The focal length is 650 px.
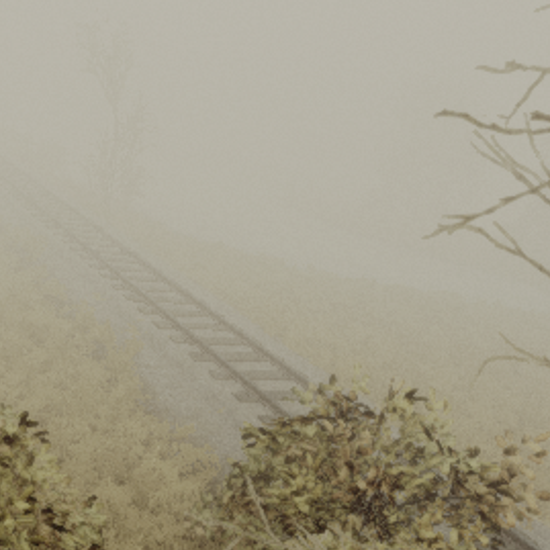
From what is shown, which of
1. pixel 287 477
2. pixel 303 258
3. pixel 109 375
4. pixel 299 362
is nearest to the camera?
pixel 287 477

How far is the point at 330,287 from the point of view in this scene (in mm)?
26182

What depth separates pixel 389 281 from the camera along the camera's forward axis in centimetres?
3435

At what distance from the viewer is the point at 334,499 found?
6.40 m

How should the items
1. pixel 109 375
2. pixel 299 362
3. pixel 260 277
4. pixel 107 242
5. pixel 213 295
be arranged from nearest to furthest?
pixel 109 375, pixel 299 362, pixel 213 295, pixel 107 242, pixel 260 277

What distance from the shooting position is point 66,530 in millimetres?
5241

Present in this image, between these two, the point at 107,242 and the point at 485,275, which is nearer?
the point at 107,242

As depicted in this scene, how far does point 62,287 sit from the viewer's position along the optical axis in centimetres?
1680

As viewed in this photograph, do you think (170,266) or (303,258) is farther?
(303,258)

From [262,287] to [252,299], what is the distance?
1184 mm

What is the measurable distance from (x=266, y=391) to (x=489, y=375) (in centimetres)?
854

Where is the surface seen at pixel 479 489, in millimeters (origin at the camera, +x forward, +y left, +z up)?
(6464, -1945, -2099)

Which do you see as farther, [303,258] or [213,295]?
[303,258]

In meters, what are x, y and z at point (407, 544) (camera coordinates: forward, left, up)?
(6.54, -1.30, -2.71)

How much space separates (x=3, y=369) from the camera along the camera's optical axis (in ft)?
40.1

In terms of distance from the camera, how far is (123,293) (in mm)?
18050

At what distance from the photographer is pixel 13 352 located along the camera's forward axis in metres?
12.3

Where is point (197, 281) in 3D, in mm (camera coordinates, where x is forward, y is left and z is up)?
(23162, 2852, -270)

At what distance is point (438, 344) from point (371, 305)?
170 inches
